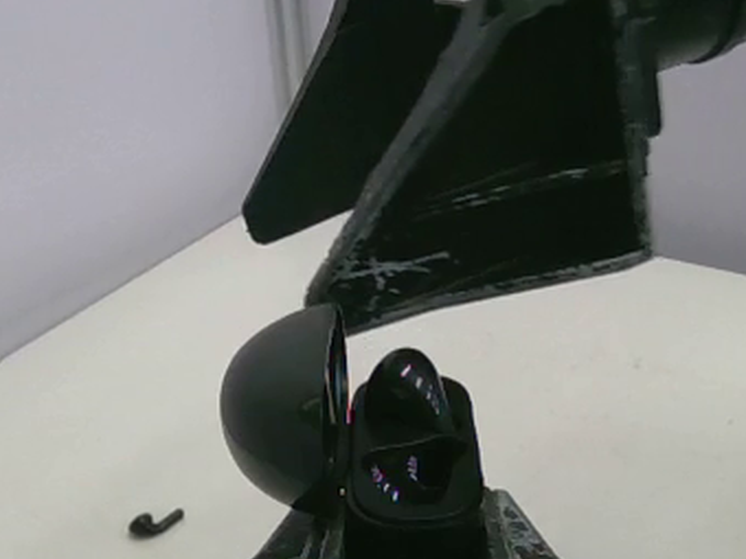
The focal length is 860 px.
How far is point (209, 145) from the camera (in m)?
0.846
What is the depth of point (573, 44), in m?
0.176
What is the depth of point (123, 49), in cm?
72.4
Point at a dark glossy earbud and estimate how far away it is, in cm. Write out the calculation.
Position in the image: (288, 378)
Edge pixels: (284, 318), (284, 503)
Apparent size = 503 - 318 = 185 px
Physical size ≈ 2.9 cm
Distance from the camera = focal length × physical size / apparent size = 860 × 2.9 / 185 = 13.5 cm
